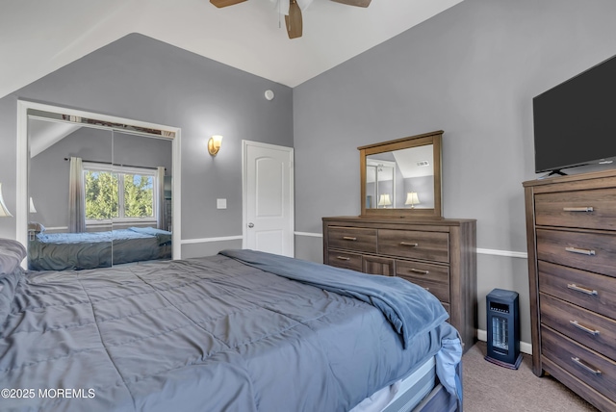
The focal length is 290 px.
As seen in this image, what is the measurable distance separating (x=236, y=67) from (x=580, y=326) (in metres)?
4.13

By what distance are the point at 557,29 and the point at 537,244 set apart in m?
1.63

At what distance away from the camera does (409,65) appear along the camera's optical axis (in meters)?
3.06

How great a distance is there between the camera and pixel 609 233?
1.48m

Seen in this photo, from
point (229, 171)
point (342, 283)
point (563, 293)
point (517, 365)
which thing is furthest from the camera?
point (229, 171)

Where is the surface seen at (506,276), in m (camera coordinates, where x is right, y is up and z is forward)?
(1.66, -0.59, 2.40)

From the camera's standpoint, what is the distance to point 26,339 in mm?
896

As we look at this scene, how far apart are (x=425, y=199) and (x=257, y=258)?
5.62ft

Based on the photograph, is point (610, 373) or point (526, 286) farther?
point (526, 286)

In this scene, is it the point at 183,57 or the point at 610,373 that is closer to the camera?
the point at 610,373

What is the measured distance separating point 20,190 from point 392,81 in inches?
146

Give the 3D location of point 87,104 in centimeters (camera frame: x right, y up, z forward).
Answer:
(-214, 98, 279)

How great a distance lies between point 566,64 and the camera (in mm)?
2123

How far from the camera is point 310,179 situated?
417 centimetres

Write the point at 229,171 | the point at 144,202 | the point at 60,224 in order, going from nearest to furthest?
the point at 60,224, the point at 144,202, the point at 229,171

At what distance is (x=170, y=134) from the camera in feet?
10.8

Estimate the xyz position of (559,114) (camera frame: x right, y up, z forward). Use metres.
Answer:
(1.69, 0.62, 1.94)

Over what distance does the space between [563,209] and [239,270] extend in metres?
2.02

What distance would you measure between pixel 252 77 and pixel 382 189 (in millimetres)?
2370

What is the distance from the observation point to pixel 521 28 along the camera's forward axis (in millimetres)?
2336

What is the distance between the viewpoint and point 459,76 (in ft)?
8.80

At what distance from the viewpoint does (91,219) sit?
2.78 m

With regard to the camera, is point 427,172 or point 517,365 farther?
point 427,172
